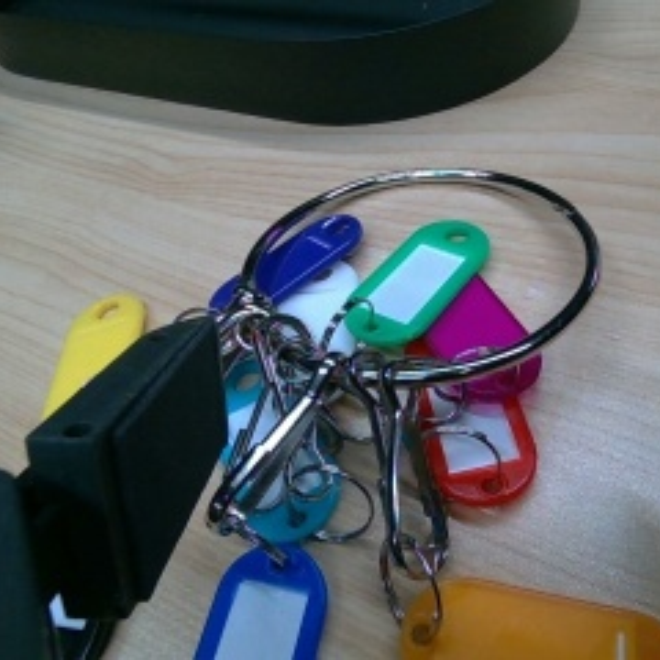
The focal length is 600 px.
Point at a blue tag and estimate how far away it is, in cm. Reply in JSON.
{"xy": [270, 606], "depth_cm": 10.9}
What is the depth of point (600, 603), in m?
0.104
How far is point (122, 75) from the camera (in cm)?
23.1
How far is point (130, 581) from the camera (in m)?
0.065
